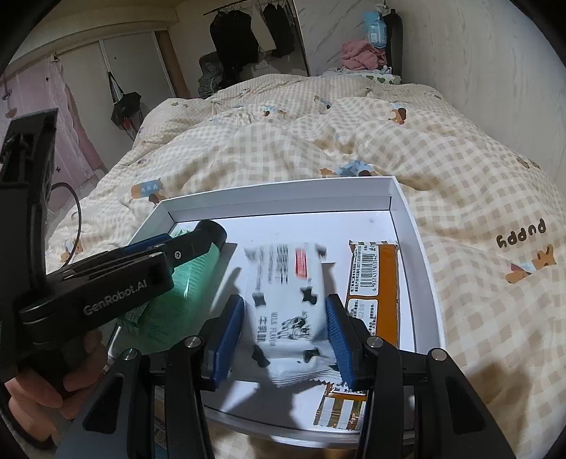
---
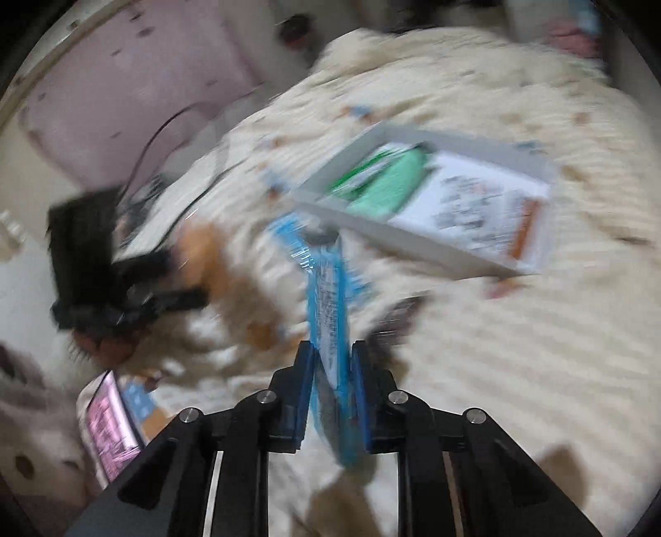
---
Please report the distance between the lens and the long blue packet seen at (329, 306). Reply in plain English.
From where the picture was taken, the long blue packet seen at (329, 306) is about 11.1 centimeters away.
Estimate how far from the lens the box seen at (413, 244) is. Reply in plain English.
The box seen at (413, 244) lies at roughly 21.4 centimeters from the camera.
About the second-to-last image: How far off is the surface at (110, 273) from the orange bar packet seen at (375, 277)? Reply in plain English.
The segment joining the orange bar packet seen at (375, 277) and the surface at (110, 273) has a length of 14.5 centimeters.
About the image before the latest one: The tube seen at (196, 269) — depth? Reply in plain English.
The z-distance from the camera to the tube seen at (196, 269) is 16.1 centimeters.
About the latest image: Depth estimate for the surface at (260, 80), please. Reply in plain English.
In camera coordinates, the surface at (260, 80) has a depth of 133.5 centimeters.
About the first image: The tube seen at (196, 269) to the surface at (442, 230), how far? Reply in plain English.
The distance separating the tube seen at (196, 269) and the surface at (442, 230) is roughly 20.4 centimeters.
